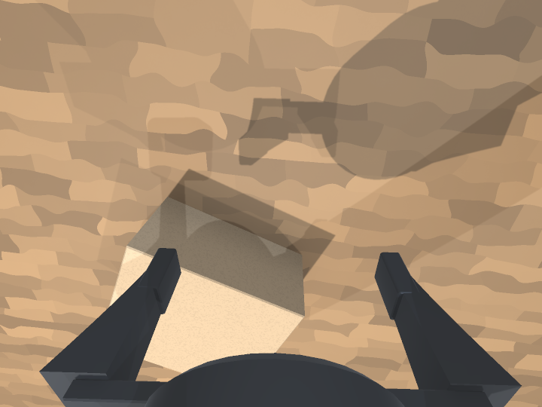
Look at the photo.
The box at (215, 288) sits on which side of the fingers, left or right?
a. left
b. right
a. left
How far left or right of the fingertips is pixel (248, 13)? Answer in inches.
0.7 in left
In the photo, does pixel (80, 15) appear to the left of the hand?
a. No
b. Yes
b. Yes
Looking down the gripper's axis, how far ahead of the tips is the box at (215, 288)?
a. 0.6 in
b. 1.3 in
a. 0.6 in
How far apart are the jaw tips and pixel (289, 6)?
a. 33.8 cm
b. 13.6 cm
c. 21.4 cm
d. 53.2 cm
b. 13.6 cm
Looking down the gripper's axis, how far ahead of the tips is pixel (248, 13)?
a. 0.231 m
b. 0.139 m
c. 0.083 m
c. 0.083 m
